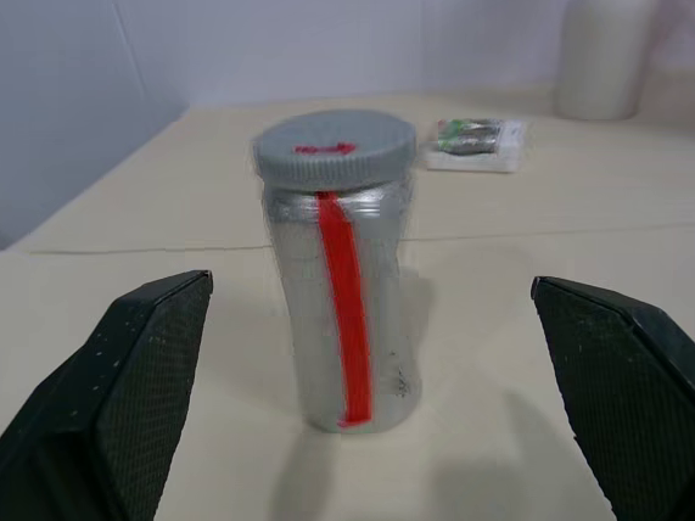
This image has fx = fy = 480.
estimated depth of pixel x=603, y=293 = 84 mm
depth reading for pixel x=482, y=503 = 158 mm
pixel x=635, y=49 / pixel x=104, y=55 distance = 690 mm
sensor-to-pixel x=366, y=236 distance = 146 mm
pixel x=104, y=55 camera range = 697 mm
